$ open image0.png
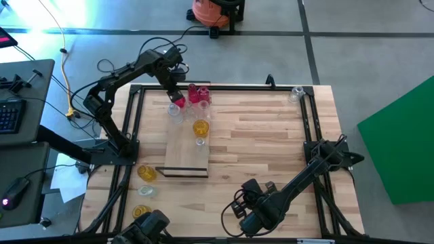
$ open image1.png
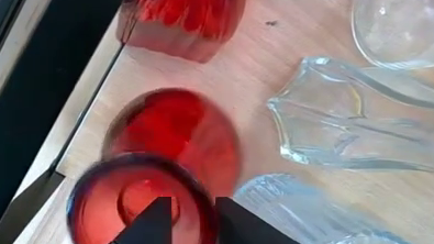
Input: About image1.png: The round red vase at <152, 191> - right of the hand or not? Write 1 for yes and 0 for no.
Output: 0
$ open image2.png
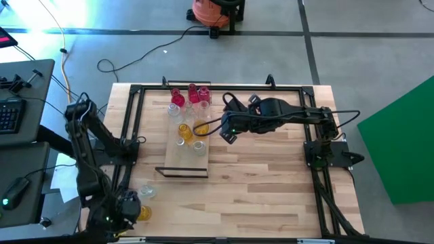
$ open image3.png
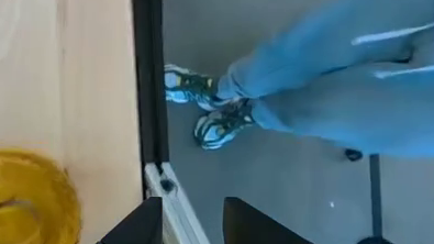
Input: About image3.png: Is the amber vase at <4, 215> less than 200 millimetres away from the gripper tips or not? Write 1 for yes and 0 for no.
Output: 1
